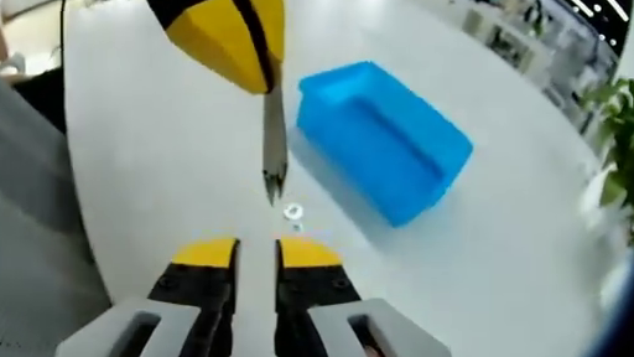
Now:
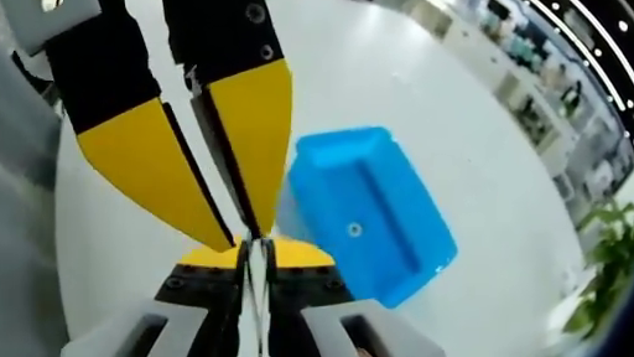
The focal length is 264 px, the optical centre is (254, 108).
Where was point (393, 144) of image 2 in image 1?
[385, 74]
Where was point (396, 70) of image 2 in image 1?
[363, 24]
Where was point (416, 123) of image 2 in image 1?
[395, 61]
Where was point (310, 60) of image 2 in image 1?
hidden
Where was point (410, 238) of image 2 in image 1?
[426, 150]
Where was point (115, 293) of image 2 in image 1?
hidden
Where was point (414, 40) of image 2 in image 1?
out of view
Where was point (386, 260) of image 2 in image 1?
[413, 174]
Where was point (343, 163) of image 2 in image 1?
[343, 103]
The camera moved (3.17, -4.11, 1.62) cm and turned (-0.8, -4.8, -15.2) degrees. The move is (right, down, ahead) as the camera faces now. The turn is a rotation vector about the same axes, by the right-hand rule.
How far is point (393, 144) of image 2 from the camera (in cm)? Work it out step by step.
Match in image 1: (385, 74)
Lens distortion: too large to triangulate
Depth ≈ 26.1 cm
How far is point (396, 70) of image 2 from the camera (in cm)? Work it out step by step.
Match in image 1: (363, 24)
Lens distortion: too large to triangulate
Depth ≈ 52.7 cm
